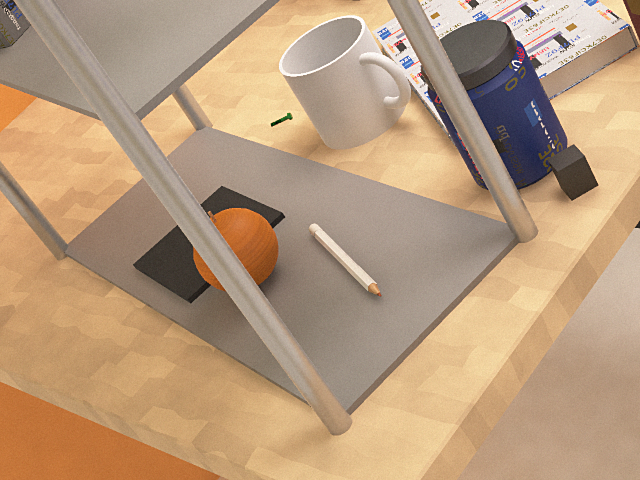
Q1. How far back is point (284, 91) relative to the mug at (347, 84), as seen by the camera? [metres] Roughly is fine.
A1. approx. 0.19 m

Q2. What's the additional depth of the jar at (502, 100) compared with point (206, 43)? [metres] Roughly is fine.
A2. approx. 0.16 m

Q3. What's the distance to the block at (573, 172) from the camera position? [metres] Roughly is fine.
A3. approx. 0.86 m

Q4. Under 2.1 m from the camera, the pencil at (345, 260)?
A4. yes

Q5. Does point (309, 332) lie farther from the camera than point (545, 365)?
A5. no

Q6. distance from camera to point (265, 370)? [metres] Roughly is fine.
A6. approx. 0.89 m

